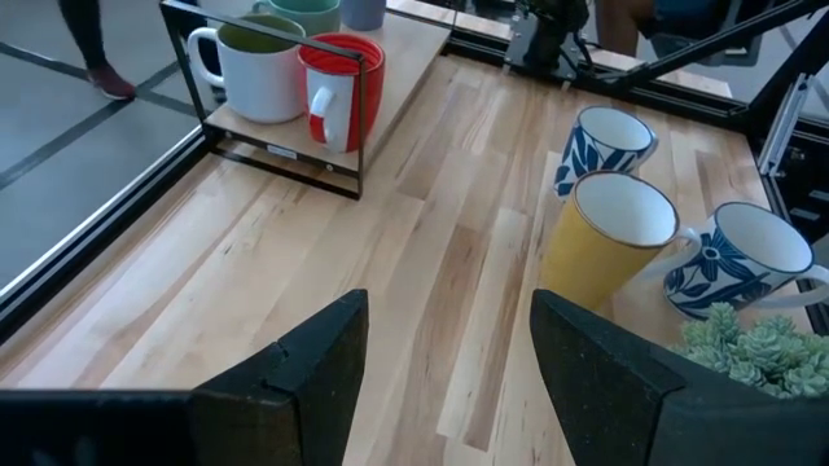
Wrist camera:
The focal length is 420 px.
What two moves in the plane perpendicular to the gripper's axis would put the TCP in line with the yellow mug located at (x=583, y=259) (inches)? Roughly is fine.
It's 5 in to the right and 4 in down.
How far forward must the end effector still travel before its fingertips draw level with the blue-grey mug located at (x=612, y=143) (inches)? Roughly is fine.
The blue-grey mug located at (x=612, y=143): 15 in.
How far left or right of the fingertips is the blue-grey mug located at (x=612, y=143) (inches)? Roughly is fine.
It comes to 8 in to the right.
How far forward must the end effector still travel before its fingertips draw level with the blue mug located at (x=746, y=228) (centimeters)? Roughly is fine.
The blue mug located at (x=746, y=228): 29 cm.
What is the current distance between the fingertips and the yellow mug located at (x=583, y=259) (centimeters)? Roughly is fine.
30 cm.
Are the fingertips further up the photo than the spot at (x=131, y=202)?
No.
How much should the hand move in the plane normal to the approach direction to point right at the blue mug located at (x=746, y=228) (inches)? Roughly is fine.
The sideways and vertical offset from the gripper's axis to the blue mug located at (x=746, y=228) is 12 in to the right and 3 in down.
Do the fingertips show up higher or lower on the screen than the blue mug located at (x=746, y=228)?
In the picture, the fingertips appear lower than the blue mug located at (x=746, y=228).
